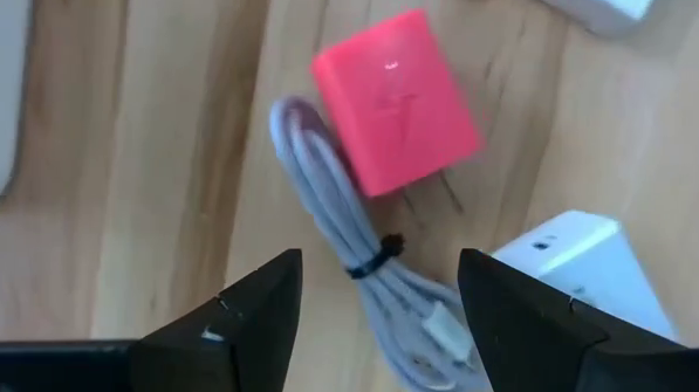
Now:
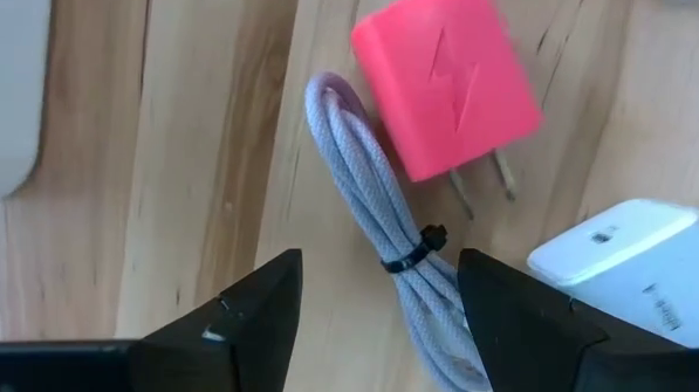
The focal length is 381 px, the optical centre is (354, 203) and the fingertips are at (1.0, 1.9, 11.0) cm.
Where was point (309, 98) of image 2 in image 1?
[274, 120]
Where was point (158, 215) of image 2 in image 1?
[134, 226]
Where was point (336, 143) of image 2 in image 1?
[298, 160]
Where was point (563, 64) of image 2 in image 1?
[507, 92]
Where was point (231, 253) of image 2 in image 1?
[204, 261]
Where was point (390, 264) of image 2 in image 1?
[352, 270]
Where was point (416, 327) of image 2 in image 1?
[378, 328]
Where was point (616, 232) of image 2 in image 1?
[554, 240]
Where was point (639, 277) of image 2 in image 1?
[572, 280]
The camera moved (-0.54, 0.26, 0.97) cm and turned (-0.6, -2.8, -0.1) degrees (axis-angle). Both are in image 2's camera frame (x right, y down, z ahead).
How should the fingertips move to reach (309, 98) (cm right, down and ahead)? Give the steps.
Same point in image 1: (274, 120)
Lens distortion: small
Without the rotation = (274, 120) rotated by (0.6, 2.8, 0.1) degrees = (293, 116)
Disparity in y = 116 − 98 = 18 px
Pixels from centre = 116 − 203 = -87 px
Depth = (focal length × move down − pixels from centre × move ahead) ÷ disparity = (381 × 0.26 − (-87) × 0.97) ÷ 18 = (99.06 − (-84.39)) ÷ 18 = 183.45 ÷ 18 = 10.2 cm
Right of the camera = (x − centre x) × depth ÷ focal length = (309 − 354) × 10.2 ÷ 381 = -1.2 cm
Down from the camera = (y − centre y) × depth ÷ focal length = (98 − 203) × 10.2 ÷ 381 = -2.8 cm
Offset = (right, down, depth) − fingertips = (-1.2, -2.8, 10.2) − (1.0, 1.9, 11.0) = (-2.2, -4.7, -0.8) cm
Between the fingers? no
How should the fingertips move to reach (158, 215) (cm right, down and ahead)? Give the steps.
Same point in image 1: (134, 226)
Lens distortion: small
Without the rotation = (134, 226) rotated by (0.6, 2.8, 0.1) degrees = (158, 221)
Disparity in y = 221 − 215 = 6 px, too small to triangulate
Depth ≈ 12.5 cm
Right of the camera = (x − centre x) × depth ÷ focal length = (158 − 354) × 12.5 ÷ 381 = -6.4 cm
Down from the camera = (y − centre y) × depth ÷ focal length = (215 − 203) × 12.5 ÷ 381 = 0.4 cm
Offset = (right, down, depth) − fingertips = (-6.4, 0.4, 12.5) − (1.0, 1.9, 11.0) = (-7.4, -1.5, 1.5) cm
Between the fingers? no
